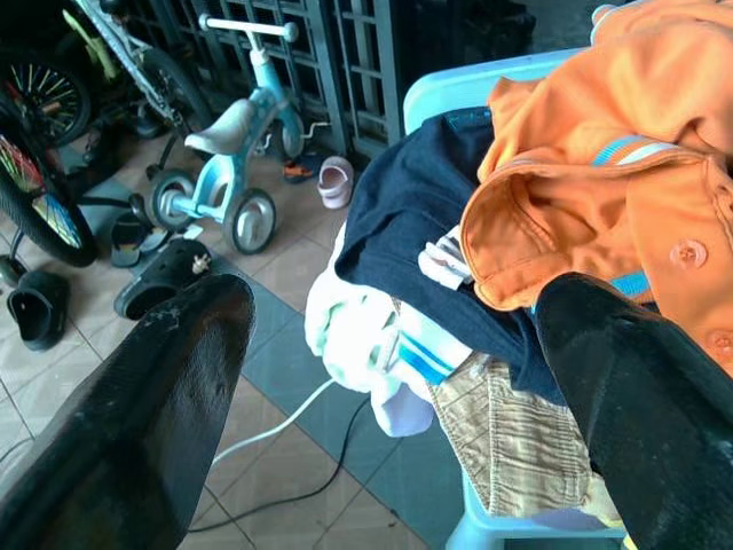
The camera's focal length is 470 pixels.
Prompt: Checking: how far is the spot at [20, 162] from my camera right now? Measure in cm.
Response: roughly 111.6 cm

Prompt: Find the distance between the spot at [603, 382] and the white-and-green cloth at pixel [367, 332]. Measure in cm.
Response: roughly 24.1 cm

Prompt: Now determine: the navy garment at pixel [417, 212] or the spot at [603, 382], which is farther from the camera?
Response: the navy garment at pixel [417, 212]

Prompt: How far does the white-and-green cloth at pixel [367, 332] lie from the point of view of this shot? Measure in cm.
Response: roughly 31.3 cm

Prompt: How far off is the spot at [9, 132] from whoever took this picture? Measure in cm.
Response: roughly 110.5 cm

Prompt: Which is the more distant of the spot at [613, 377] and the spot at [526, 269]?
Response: the spot at [526, 269]

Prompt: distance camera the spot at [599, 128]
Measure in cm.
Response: roughly 21.9 cm

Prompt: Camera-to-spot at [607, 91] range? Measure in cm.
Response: roughly 21.9 cm

